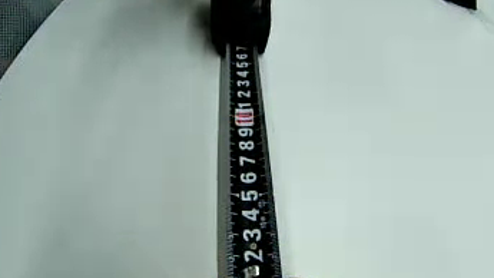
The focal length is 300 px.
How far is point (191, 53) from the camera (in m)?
0.234
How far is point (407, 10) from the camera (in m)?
0.318
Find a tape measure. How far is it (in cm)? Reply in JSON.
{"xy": [251, 234], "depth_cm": 13.2}
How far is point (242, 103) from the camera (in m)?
0.183
